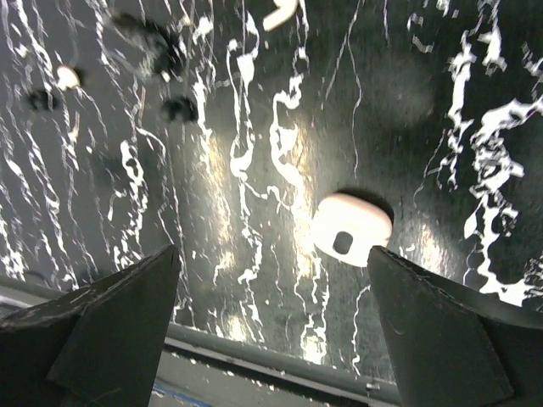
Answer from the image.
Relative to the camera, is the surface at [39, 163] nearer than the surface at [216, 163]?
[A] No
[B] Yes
[A] No
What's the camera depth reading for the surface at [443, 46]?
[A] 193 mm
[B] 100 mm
[A] 193 mm
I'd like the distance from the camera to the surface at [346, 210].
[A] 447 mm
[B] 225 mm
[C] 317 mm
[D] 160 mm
[B] 225 mm
